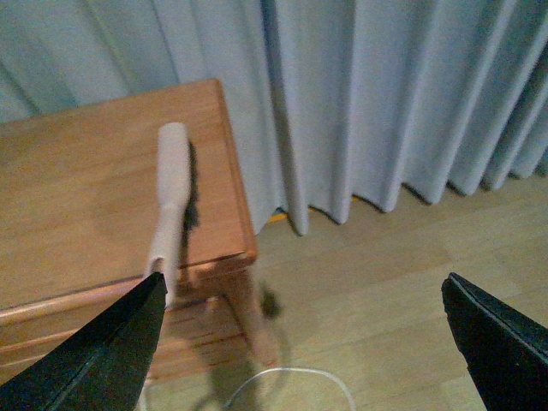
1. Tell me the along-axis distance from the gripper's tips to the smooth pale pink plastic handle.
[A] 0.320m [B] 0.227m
[A]
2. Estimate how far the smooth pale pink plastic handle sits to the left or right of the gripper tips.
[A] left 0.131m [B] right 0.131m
[A]
